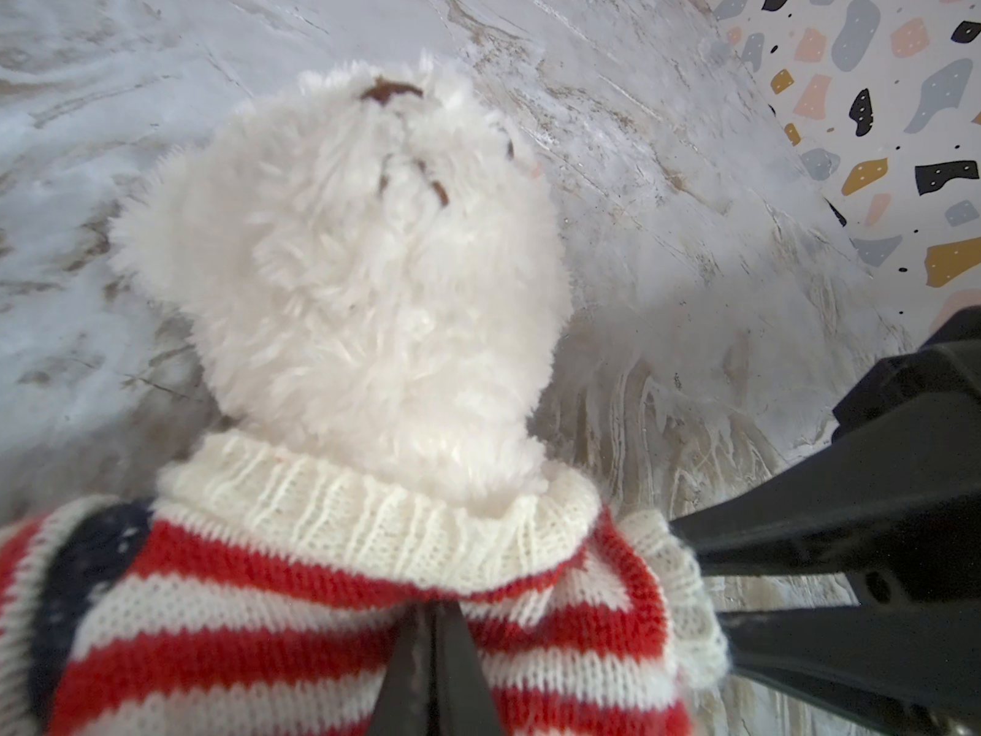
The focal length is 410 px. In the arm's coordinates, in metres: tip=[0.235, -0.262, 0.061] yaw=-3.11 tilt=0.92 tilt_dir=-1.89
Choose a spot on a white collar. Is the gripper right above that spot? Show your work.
White collar: at (379, 509)
Going straight down, the gripper lands at: (362, 608)
Error right in the picture ~ -0.017 m, ignoring height (the point only appears right of the landing spot because of the viewpoint)
Error up in the picture ~ 0.022 m
Picture right, in the arm's axes = (cos(yaw), sin(yaw)) = (cos(-3.11), sin(-3.11)) = (-1.000, -0.032)
Picture up, in the arm's axes = (-sin(yaw), cos(yaw)) = (0.032, -1.000)
Move = error right * picture right + error up * picture up = -0.017 * (-1.000, -0.032) + 0.022 * (0.032, -1.000) = (0.018, -0.021) m
Target = tip + move = (0.235, -0.262) + (0.018, -0.021) = (0.253, -0.283) m
Distance to move = sqrt(0.018**2 + (-0.021)**2) = 0.028 m
Lined up (within 0.02 m)? 0.028 >= 0.02, so no
